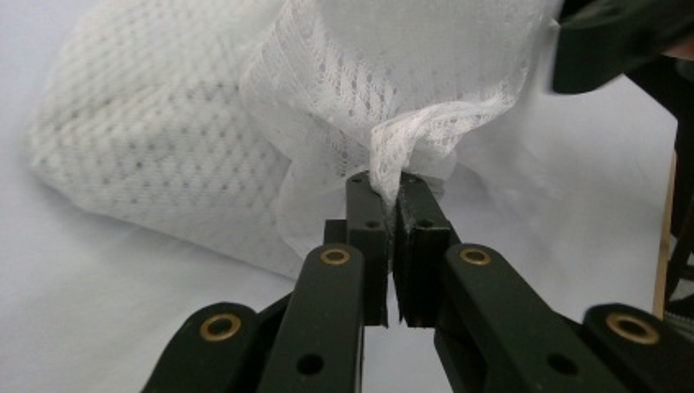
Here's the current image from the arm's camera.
The surface at column 125, row 280 is at a depth of 0.13 meters.
Relative to the camera, the surface at column 503, row 138 sits at a depth of 0.26 meters.
In this image, the depth of the surface at column 401, row 343 is roughly 0.16 meters.
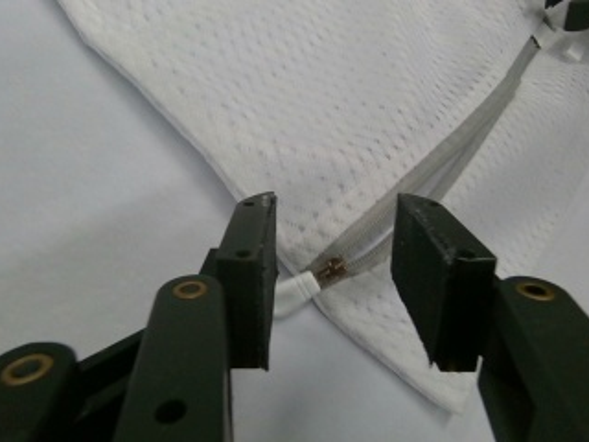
The surface at column 507, row 395 is at a depth of 0.07 meters.
Relative to the camera, the surface at column 269, row 385 sits at a depth of 0.13 meters.
In this image, the depth of the surface at column 372, row 52 is roughly 0.20 meters.
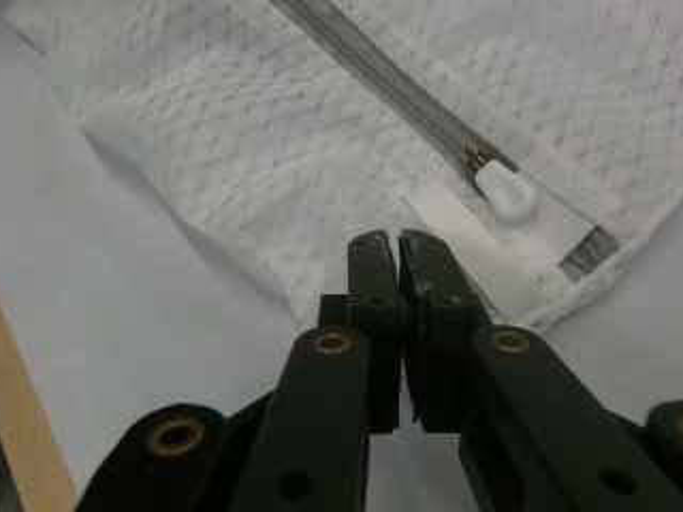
The surface at column 359, row 272 is at a depth of 0.09 meters.
Relative to the camera, the surface at column 218, row 150 sits at a depth of 0.15 meters.
In this image, the depth of the surface at column 666, row 348 is roughly 0.10 meters.
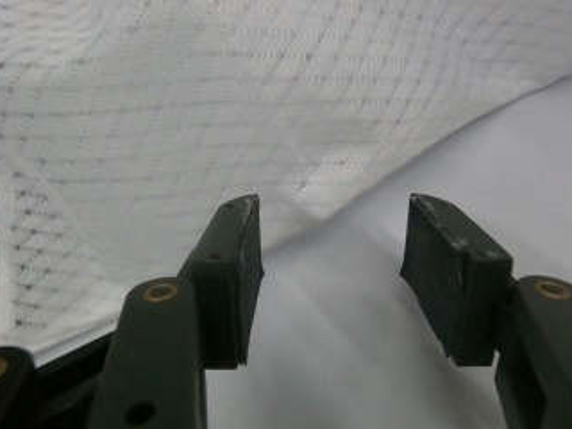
The surface at column 276, row 404 is at a depth of 0.11 meters.
Relative to the camera, the surface at column 521, row 395 sits at a depth of 0.06 meters.
In this image, the depth of the surface at column 88, row 399 is roughly 0.06 meters.
